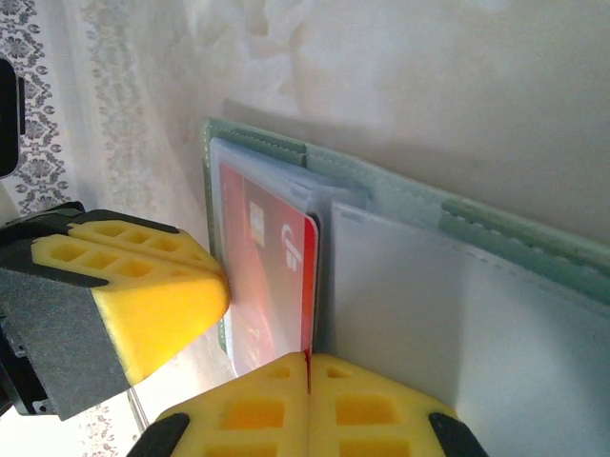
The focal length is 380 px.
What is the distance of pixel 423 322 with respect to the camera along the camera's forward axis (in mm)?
73

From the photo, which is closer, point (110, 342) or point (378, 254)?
point (378, 254)

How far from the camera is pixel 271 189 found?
9.5 cm

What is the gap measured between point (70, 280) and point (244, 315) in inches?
2.13

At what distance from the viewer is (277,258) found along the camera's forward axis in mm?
98

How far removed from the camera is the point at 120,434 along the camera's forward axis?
703 mm

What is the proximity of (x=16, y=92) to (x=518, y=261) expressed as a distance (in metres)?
0.170

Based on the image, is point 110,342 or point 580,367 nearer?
point 580,367

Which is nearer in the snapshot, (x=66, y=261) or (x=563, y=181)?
(x=563, y=181)

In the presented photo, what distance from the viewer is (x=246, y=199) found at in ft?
0.360

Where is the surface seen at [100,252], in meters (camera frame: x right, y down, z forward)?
(-0.069, 0.007, 0.126)

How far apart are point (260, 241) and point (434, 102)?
0.194 feet

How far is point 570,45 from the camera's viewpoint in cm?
4.8

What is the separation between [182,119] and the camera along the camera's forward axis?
0.592ft

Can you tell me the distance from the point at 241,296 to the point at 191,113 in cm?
9.2

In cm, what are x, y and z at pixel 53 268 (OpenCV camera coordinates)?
(-7.6, 1.1, 11.2)

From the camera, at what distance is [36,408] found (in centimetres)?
13.3

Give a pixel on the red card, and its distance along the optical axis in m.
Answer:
(271,277), 0.104 m
